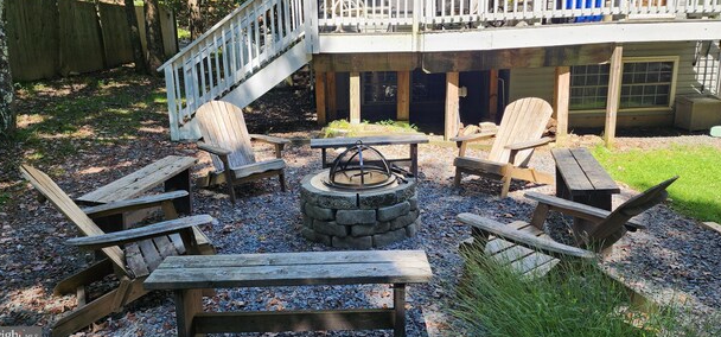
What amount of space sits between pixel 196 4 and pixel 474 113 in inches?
348

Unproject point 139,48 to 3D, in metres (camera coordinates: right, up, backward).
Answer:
(-5.86, 3.19, -13.71)

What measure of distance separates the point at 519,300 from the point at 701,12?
7.14 meters

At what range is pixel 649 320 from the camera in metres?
2.31

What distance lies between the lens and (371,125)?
27.3ft

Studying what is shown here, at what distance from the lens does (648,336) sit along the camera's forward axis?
2.23 meters

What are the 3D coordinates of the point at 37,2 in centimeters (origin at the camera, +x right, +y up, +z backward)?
(-714, 366, -1144)

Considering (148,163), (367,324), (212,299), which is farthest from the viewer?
(148,163)

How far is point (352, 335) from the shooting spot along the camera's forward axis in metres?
2.98

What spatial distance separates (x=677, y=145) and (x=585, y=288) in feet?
22.7

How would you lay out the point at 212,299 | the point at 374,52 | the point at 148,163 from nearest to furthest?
the point at 212,299, the point at 148,163, the point at 374,52

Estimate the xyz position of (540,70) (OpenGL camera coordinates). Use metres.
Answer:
(3.34, 1.82, -9.55)

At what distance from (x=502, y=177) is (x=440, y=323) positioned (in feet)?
9.41

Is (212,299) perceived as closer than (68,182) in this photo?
Yes

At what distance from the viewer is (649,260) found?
409 cm

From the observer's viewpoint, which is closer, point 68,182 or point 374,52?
point 68,182

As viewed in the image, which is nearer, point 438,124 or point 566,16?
point 566,16

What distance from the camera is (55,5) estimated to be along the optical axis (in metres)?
11.8

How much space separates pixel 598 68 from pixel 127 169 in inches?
327

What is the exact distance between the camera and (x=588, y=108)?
9766 millimetres

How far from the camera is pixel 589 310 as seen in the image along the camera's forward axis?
7.66 ft

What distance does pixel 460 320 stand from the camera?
9.51 feet

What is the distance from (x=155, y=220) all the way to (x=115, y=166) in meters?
2.19
